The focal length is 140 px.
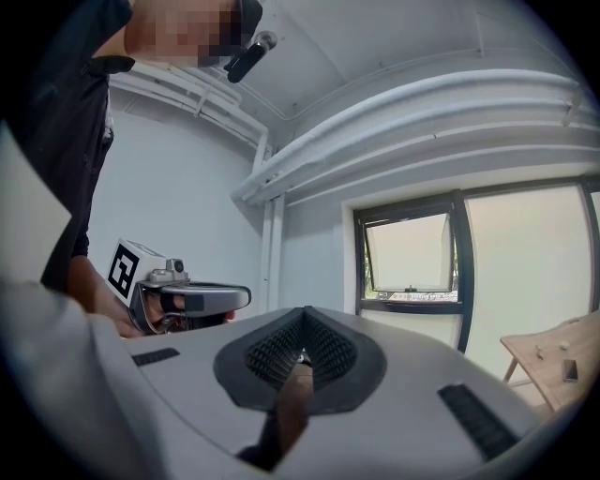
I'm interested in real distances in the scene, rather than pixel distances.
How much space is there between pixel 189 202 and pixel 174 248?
0.51 meters

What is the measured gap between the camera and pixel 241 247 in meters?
1.65

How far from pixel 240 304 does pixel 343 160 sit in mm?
1065

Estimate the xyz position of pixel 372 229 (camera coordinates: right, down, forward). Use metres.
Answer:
(0.730, -0.108, 1.404)

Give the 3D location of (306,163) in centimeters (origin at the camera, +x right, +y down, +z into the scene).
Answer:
(2.3, -60.4, 105.0)

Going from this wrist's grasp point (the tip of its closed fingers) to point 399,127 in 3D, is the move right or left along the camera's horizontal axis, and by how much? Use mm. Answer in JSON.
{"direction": "right", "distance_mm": 573}

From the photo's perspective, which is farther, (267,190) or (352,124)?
(267,190)

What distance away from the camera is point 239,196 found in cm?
152.6

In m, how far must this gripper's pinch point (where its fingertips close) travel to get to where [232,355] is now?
0.06

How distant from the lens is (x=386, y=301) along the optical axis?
1.11m

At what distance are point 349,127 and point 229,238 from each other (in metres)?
1.57

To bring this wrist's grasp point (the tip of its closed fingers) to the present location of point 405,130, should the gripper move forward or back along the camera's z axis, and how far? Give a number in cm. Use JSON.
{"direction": "forward", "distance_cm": 49.6}

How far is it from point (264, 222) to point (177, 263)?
143.8 cm

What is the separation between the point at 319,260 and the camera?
4.205 ft

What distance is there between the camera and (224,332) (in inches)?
2.54

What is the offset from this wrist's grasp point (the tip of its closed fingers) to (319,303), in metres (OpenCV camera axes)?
(0.150, 0.517, 1.094)

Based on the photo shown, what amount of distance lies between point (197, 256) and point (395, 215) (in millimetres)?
1978

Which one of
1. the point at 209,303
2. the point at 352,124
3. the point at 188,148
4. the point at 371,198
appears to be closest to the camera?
the point at 209,303

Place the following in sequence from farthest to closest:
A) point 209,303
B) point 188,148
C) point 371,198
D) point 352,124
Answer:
1. point 188,148
2. point 371,198
3. point 352,124
4. point 209,303

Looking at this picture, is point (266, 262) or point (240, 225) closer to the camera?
point (266, 262)

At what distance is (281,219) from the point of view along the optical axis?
147.1cm

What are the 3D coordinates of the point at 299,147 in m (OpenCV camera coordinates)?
(-0.024, -0.606, 0.841)

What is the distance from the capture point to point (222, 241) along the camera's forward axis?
1495 mm

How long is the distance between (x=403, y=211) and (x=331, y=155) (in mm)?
789

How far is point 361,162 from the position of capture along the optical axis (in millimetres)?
1019

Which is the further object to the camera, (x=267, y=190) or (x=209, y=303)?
(x=267, y=190)

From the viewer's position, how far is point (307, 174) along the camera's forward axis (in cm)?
110.4
